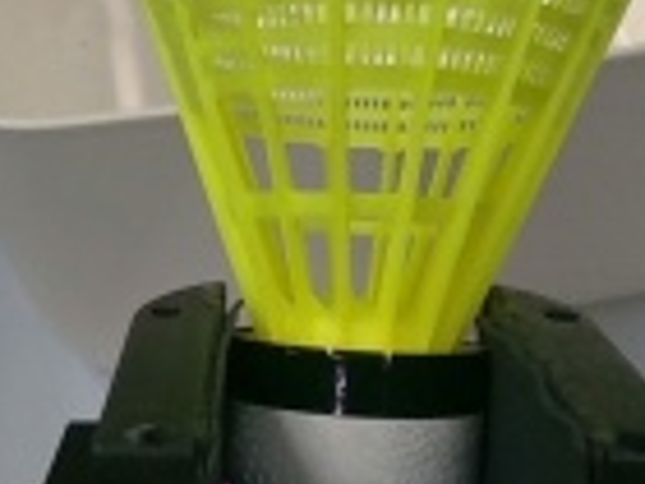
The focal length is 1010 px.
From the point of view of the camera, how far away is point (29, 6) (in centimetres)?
33.7

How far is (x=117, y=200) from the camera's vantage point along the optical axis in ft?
0.68

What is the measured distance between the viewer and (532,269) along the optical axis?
0.29m

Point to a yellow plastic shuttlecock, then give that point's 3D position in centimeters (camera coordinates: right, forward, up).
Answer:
(384, 34), at (0.4, 7.1, 1.4)

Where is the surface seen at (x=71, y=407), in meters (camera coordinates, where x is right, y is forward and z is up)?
(-0.079, 0.310, -0.052)

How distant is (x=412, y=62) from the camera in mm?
72

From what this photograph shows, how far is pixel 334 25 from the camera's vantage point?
0.231ft

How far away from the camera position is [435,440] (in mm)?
87

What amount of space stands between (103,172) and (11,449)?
0.14 m

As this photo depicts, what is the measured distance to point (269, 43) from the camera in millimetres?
72

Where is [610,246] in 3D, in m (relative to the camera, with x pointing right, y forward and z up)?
(0.079, 0.282, -0.002)

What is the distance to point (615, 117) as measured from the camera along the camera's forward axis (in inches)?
8.49
